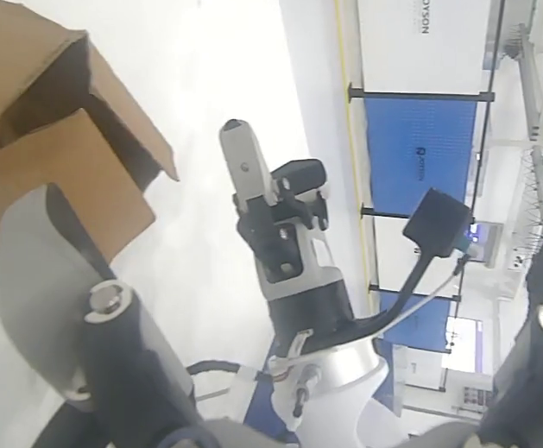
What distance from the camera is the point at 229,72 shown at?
454 millimetres

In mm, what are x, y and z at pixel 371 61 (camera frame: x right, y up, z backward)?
(803, 1322, -3208)

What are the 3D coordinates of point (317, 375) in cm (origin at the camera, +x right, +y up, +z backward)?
(2.8, -9.2, -25.8)

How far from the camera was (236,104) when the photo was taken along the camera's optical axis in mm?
477

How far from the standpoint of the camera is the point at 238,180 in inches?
9.96

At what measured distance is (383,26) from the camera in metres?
2.967

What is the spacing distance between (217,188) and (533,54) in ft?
21.377

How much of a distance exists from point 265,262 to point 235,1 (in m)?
0.323

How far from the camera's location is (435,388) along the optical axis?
21.608 feet

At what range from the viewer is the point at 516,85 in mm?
5313

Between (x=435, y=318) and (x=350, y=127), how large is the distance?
319.1cm

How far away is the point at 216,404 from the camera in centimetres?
52.6

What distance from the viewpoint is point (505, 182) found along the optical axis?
596.5 cm

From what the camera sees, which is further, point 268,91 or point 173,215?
point 268,91

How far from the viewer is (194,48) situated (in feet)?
1.288

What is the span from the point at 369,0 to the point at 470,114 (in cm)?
122.3

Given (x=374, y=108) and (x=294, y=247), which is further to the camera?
(x=374, y=108)

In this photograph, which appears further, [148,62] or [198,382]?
[198,382]

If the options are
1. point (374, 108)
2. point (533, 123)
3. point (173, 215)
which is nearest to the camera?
point (173, 215)

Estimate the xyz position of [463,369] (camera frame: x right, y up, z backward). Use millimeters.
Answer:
(3134, -2429, -6552)

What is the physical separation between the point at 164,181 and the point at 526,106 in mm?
6458

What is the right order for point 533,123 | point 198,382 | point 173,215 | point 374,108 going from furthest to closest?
point 533,123, point 374,108, point 198,382, point 173,215

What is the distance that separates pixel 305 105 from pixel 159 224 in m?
2.415
